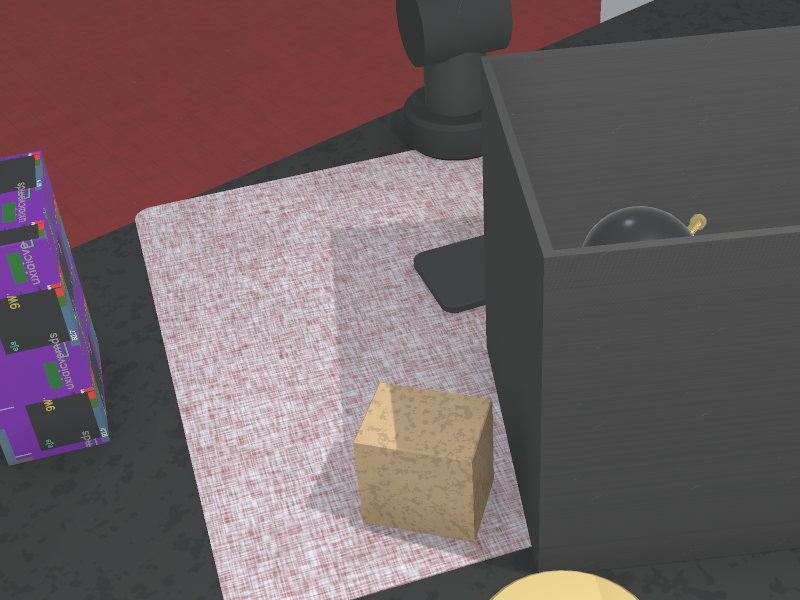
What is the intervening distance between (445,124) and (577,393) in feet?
1.522

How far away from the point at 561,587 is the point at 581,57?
1.038 feet

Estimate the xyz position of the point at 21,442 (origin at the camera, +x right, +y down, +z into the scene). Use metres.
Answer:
(-0.240, 0.090, 0.722)

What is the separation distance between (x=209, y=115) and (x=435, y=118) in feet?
4.845

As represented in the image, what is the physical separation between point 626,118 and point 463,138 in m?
0.299

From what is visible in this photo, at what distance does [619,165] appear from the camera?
70.4 centimetres

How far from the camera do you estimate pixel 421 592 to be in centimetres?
63.2

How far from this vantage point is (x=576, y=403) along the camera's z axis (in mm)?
555

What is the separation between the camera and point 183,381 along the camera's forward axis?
2.569 ft

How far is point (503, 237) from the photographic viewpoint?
635 mm

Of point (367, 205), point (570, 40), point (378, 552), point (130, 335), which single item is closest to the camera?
point (378, 552)

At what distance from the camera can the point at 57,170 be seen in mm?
2235

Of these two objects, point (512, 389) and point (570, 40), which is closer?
point (512, 389)

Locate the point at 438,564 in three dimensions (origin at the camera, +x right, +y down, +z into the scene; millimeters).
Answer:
(22, 150, 646)

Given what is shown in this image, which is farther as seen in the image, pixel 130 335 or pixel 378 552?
pixel 130 335

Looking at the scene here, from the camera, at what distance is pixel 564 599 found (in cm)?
47.9

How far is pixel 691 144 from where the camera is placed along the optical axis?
0.699 meters

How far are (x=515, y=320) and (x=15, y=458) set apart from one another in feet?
1.114

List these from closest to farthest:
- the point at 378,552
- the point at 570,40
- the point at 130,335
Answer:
the point at 378,552 < the point at 130,335 < the point at 570,40

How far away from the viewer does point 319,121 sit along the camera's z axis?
2323mm

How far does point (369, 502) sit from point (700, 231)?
11.02 inches

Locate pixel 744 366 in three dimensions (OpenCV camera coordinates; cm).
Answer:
(16.6, 3.2, 54.9)
